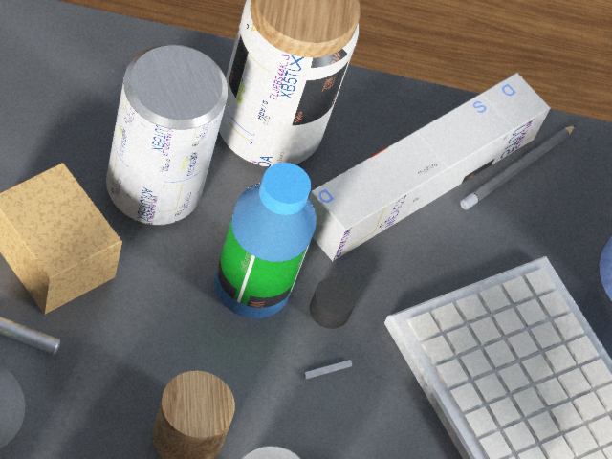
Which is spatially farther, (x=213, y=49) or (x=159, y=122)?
(x=213, y=49)

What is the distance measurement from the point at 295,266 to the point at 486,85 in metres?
1.42

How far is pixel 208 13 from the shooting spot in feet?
8.00

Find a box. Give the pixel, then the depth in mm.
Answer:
(56, 238), 1088 mm

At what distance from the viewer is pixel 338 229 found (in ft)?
3.77

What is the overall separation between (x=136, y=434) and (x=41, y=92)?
26.9cm

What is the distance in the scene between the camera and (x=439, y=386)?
1124 mm

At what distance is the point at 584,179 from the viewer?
125.6 centimetres

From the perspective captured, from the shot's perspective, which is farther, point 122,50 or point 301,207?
point 122,50

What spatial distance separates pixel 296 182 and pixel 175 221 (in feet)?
0.46

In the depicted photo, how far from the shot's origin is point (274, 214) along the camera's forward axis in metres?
1.05

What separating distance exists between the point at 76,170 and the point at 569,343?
14.01 inches

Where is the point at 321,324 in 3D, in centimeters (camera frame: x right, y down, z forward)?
(1.1, 6.4, 114.5)

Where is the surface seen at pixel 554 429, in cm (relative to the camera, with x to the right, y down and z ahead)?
(16.2, 13.1, 112.1)

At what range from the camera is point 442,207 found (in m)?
1.22

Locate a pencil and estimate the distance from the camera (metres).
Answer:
(515,167), 1.240 metres

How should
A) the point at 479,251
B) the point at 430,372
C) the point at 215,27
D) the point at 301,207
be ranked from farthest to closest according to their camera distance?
the point at 215,27 → the point at 479,251 → the point at 430,372 → the point at 301,207

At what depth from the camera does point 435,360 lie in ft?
3.71

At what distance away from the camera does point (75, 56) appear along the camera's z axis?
1224mm
